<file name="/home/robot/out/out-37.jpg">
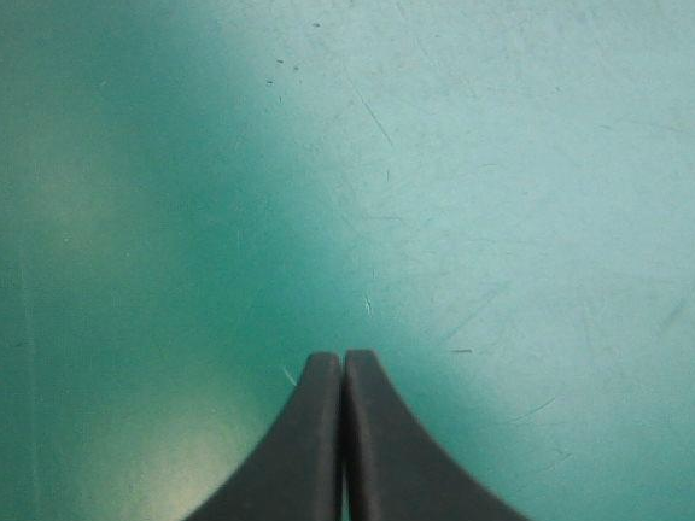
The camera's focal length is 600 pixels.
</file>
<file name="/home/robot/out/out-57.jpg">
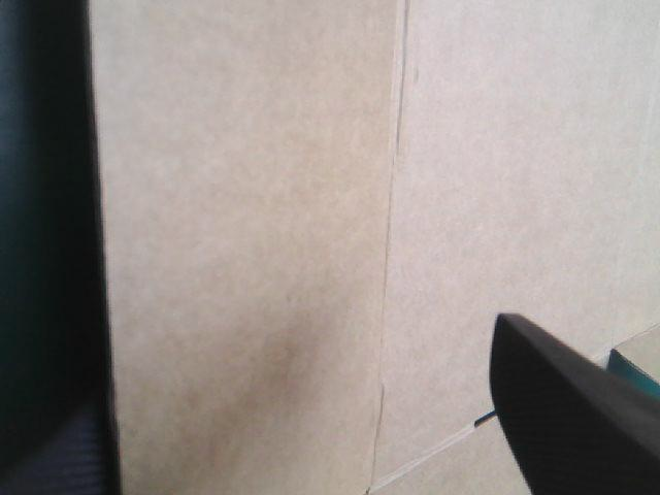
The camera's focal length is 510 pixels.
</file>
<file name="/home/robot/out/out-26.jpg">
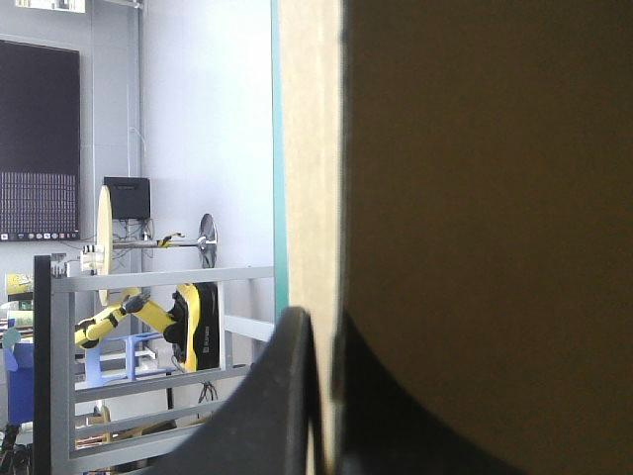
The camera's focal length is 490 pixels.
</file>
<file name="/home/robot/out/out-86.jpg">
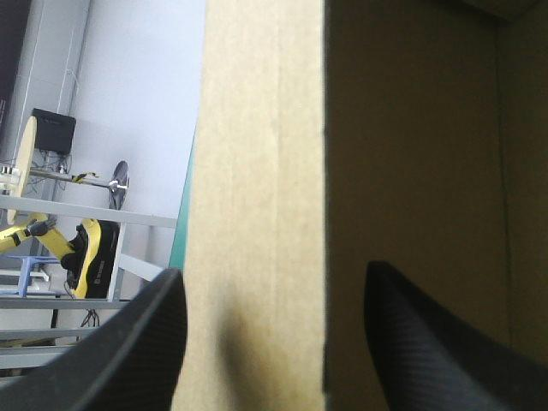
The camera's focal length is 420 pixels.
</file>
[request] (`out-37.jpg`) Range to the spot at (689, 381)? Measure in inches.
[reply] Around 11.0 inches
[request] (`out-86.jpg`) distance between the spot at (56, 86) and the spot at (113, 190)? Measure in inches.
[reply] Around 70.4 inches
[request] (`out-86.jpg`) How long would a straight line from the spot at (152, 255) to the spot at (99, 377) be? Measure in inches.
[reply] Around 100.4 inches
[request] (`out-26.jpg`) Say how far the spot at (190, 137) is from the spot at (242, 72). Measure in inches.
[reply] Around 35.1 inches
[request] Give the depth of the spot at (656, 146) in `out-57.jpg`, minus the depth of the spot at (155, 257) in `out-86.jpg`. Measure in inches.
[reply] -86.2 inches
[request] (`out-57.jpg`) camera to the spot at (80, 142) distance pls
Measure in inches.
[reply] Around 4.2 inches
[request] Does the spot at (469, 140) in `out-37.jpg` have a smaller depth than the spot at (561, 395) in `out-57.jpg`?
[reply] No
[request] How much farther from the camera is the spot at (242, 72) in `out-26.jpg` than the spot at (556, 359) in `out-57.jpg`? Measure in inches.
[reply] 98.2 inches
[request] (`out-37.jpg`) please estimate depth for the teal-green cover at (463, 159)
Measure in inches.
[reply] Around 12.3 inches
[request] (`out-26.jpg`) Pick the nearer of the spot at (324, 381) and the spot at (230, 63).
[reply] The spot at (324, 381)
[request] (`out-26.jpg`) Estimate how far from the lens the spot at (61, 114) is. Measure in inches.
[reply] Around 167.0 inches
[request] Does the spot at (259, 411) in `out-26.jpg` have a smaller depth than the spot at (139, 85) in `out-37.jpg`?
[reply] Yes
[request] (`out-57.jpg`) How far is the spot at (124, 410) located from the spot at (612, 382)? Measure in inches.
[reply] Around 3.4 inches
